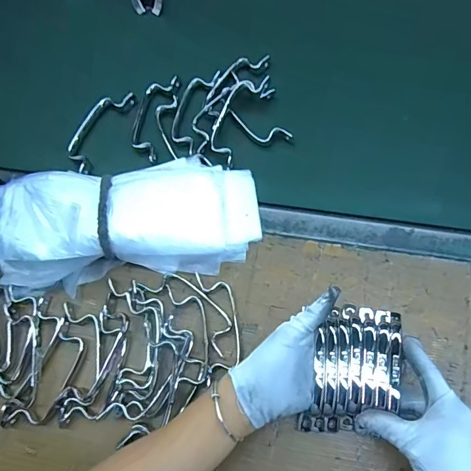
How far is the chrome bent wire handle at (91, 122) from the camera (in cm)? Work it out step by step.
Edges: (132, 92), (79, 173)
True span ≈ 12.3 cm
Span in pixels = √((132 − 79)² + (173 − 92)²) = 97 px
Focal length ≈ 390 px
Depth = focal length × true span ÷ span in pixels = 390 × 12.3 ÷ 97 = 49.5 cm
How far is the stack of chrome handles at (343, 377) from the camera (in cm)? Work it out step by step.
Edges: (349, 304), (349, 430)
True span ≈ 12.9 cm
Span in pixels = 430 − 304 = 126 px
Depth = focal length × true span ÷ span in pixels = 390 × 12.9 ÷ 126 = 39.9 cm
